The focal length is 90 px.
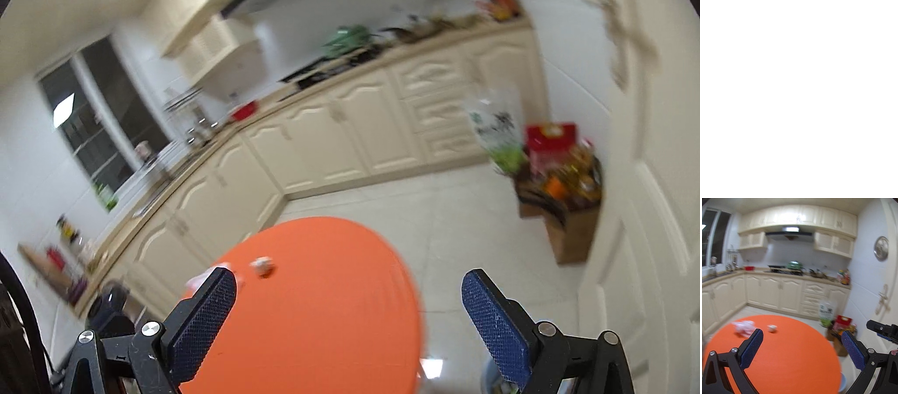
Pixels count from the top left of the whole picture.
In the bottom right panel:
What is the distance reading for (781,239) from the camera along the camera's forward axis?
1904mm

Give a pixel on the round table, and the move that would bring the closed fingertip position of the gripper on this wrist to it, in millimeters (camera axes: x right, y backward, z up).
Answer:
(786, 356), offset (-46, -130, -145)

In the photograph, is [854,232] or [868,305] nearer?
[868,305]

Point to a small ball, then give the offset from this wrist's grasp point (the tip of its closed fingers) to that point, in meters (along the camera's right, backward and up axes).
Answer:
[772,328], offset (-0.116, -0.235, -0.086)

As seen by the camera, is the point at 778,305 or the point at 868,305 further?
the point at 778,305

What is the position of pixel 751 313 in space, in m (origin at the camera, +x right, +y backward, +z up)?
(-0.903, -1.597, -0.308)

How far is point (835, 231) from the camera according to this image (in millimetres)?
1395

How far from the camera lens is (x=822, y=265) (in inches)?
75.64

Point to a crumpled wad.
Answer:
(743,327)

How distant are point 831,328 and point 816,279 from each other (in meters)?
0.817

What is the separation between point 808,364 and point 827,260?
197.2 centimetres

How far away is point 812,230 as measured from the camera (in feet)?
5.279

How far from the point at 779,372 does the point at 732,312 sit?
164.5cm

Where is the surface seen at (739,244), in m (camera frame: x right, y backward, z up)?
(-1.461, -1.725, 1.266)

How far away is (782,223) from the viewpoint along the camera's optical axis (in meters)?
1.463

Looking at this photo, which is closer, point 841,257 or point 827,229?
point 827,229

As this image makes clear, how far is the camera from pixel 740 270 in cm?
153.6

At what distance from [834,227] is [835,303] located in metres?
1.420

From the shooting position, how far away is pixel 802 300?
5.736 ft

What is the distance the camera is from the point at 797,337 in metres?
0.349
